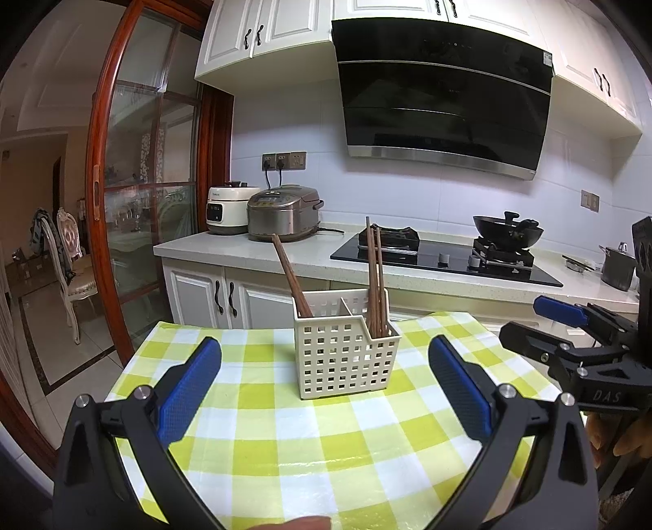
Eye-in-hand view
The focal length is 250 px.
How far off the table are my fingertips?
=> approx. 8.8 inches
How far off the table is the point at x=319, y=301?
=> approx. 5.2 inches
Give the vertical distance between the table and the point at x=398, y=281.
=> approx. 3.0 inches
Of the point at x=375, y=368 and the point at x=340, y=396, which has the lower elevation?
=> the point at x=340, y=396
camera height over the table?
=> approx. 11.7 inches
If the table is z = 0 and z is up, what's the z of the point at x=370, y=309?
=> approx. 4.9 inches
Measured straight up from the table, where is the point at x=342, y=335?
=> approx. 4.8 inches
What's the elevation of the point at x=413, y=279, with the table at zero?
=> approx. 3.5 inches
